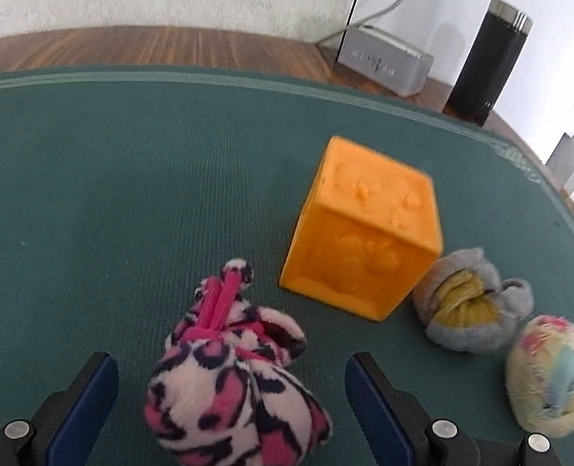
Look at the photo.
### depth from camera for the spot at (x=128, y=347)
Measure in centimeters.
12.2

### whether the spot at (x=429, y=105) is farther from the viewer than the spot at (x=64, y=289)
yep

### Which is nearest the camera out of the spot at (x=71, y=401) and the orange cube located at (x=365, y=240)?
spot at (x=71, y=401)

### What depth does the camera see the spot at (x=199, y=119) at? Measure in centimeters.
24.6

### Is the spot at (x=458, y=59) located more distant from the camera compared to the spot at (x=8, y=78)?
yep

